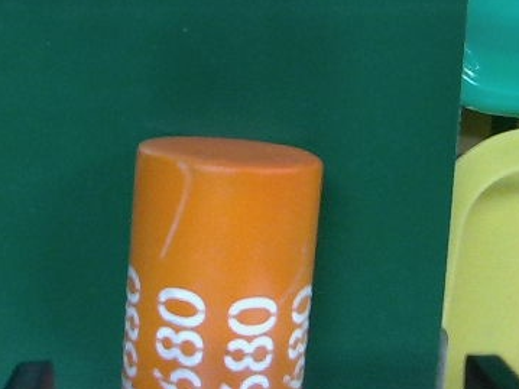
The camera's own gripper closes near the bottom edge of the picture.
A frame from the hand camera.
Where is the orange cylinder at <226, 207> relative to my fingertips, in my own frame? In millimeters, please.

To get to the orange cylinder at <226, 207>: 7 millimetres left, 44 millimetres up and 15 millimetres back.

